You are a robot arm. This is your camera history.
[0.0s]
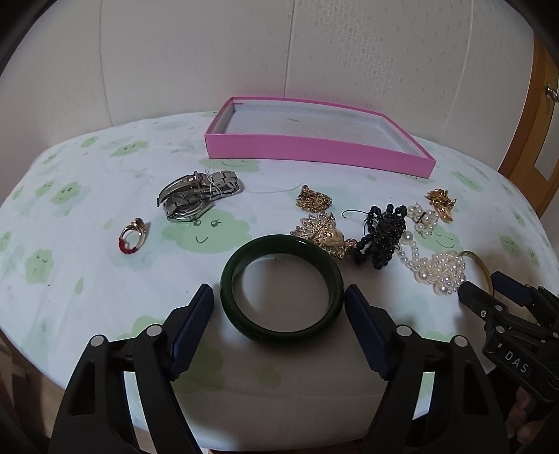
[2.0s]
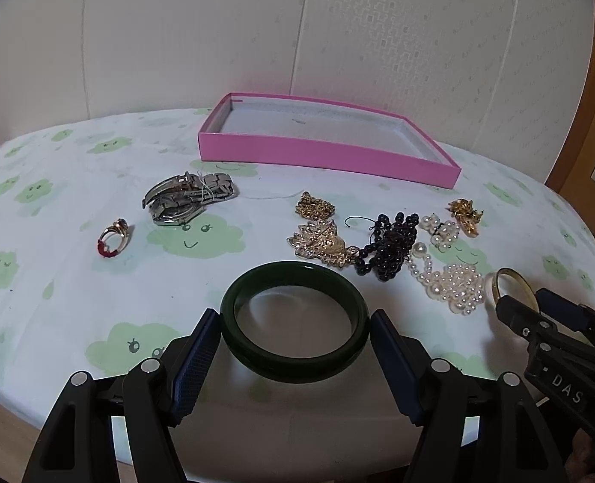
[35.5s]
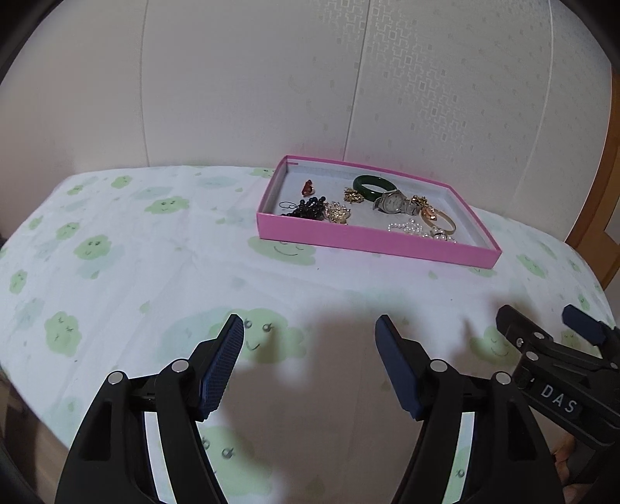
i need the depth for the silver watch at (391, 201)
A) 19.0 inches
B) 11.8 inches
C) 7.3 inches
B) 11.8 inches
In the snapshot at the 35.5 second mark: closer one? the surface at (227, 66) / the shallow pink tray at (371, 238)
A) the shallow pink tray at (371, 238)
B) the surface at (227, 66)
A) the shallow pink tray at (371, 238)
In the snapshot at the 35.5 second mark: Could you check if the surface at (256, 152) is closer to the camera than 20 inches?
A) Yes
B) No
A) Yes
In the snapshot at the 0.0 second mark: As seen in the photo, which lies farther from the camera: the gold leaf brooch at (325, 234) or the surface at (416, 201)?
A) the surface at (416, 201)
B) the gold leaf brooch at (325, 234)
A) the surface at (416, 201)
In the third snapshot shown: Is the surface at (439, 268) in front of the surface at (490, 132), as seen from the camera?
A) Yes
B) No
A) Yes
